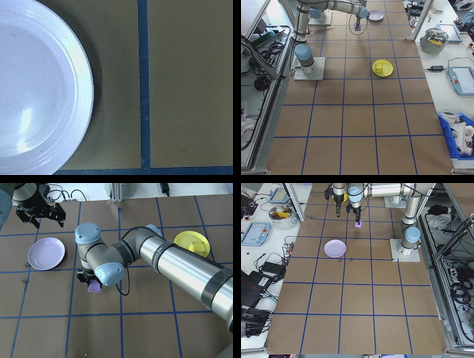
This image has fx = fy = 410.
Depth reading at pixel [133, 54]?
about 17.1 inches
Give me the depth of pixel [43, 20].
about 16.6 inches
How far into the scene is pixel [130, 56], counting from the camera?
about 17.1 inches
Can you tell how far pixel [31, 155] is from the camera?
about 17.1 inches
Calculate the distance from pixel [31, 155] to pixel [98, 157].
about 2.8 inches
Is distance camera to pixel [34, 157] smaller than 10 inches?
no
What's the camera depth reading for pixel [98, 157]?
about 17.3 inches
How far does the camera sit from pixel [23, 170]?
about 16.9 inches
